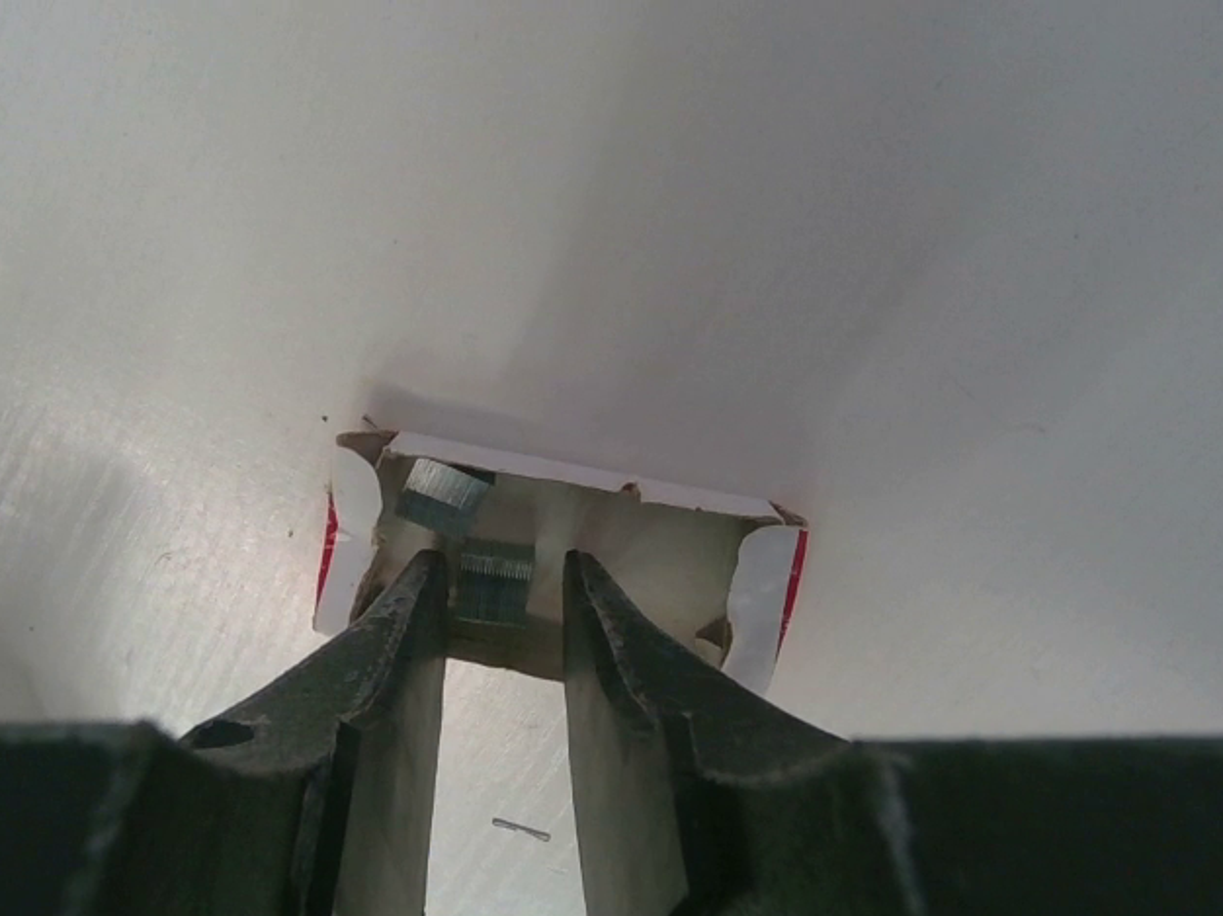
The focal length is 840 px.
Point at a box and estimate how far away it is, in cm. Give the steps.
Pixel: (698, 547)
Endpoints: (328, 527), (790, 614)
Apparent size = sqrt((790 - 328)**2 + (614 - 527)**2) = 470 px
Actual size ~ 8.2 cm
Depth = focal length * actual size / apparent size = 840 * 8.2 / 470 = 14.7 cm
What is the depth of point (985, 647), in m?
0.158
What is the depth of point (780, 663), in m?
0.159
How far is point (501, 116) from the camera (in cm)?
12.7
